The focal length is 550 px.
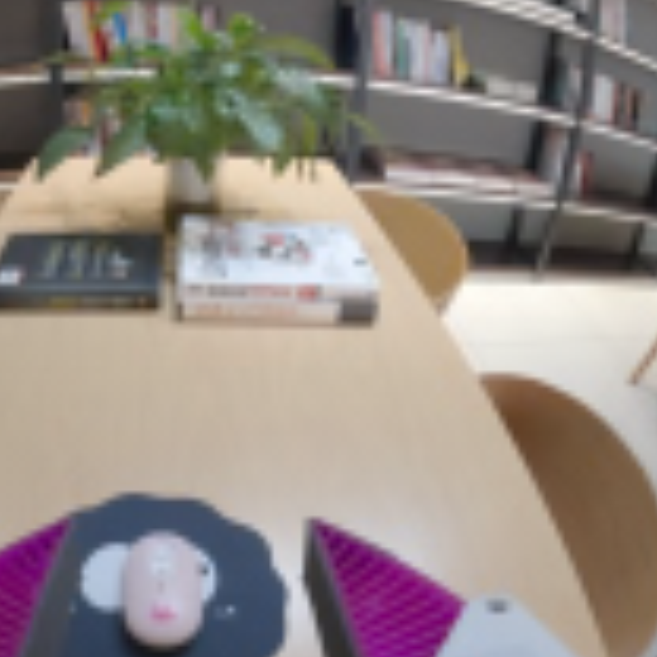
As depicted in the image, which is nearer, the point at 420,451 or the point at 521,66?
the point at 420,451

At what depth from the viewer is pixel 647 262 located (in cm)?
319.5

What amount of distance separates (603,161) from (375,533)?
9.761 ft

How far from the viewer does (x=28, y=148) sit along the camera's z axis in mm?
2021

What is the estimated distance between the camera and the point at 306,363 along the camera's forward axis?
666 millimetres

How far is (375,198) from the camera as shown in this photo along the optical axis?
1238 millimetres

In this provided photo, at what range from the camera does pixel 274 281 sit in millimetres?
712

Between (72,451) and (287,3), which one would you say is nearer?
(72,451)

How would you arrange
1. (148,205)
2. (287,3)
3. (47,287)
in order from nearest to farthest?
(47,287)
(148,205)
(287,3)

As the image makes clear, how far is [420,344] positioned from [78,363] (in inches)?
17.23

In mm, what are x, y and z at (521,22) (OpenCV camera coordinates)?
(1003, -1385, 2194)

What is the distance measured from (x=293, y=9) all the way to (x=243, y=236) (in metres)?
1.65

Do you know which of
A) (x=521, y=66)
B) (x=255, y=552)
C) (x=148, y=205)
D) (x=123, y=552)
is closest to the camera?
(x=123, y=552)

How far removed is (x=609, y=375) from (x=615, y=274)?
3.419 ft

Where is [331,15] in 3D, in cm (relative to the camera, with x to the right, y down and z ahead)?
(8.2, -127.9, 203.9)

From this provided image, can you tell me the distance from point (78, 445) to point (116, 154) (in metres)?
0.42

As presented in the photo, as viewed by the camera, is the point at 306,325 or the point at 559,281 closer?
the point at 306,325

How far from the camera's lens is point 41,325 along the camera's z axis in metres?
0.63

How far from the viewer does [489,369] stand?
203.4 centimetres

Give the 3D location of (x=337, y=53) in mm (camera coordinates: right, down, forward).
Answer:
(93, -1122, 2096)

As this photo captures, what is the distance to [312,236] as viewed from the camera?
2.735 feet

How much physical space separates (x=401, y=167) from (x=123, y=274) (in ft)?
5.90

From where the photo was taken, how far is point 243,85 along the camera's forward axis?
736 millimetres
